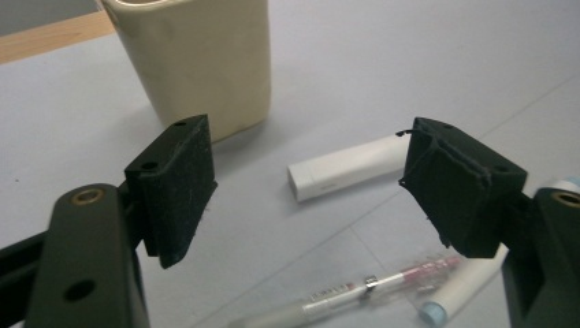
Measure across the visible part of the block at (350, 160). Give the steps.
Physical span ~ 2.4 cm
Edges: (346, 147), (357, 183)
Span in pixels = sqrt((357 - 346)**2 + (183 - 147)**2) = 38 px
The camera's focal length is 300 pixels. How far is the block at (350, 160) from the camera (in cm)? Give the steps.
Depth = focal length * physical span / span in pixels = 300 * 2.4 / 38 = 18.9 cm
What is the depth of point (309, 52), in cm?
28.9
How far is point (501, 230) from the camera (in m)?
0.080
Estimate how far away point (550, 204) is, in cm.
7.0
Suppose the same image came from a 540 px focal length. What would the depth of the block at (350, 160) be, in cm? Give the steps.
Depth = focal length * physical span / span in pixels = 540 * 2.4 / 38 = 34.1 cm
